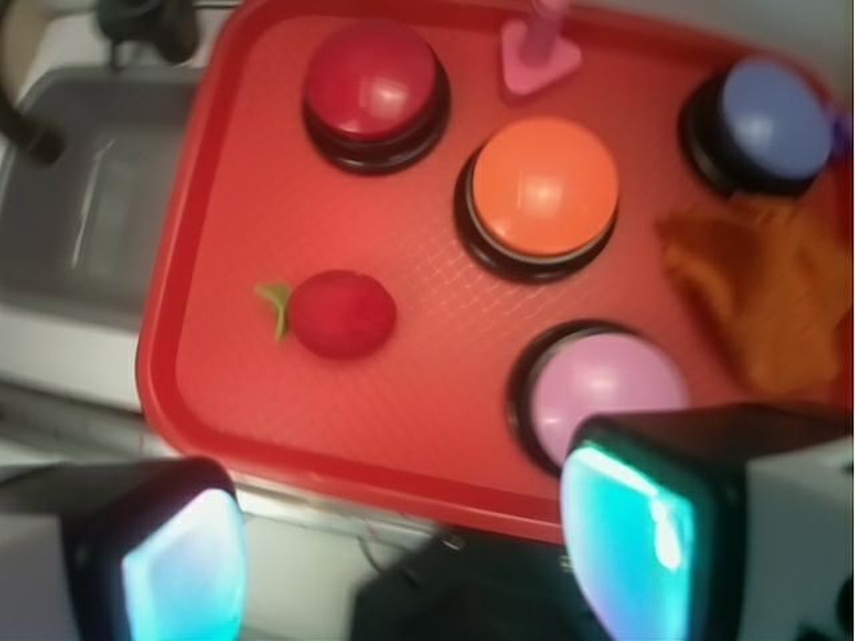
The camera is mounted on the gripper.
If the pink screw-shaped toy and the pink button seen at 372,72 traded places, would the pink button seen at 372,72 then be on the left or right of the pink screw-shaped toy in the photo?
right
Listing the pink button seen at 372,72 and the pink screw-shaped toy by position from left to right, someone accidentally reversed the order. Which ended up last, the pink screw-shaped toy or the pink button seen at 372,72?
the pink button
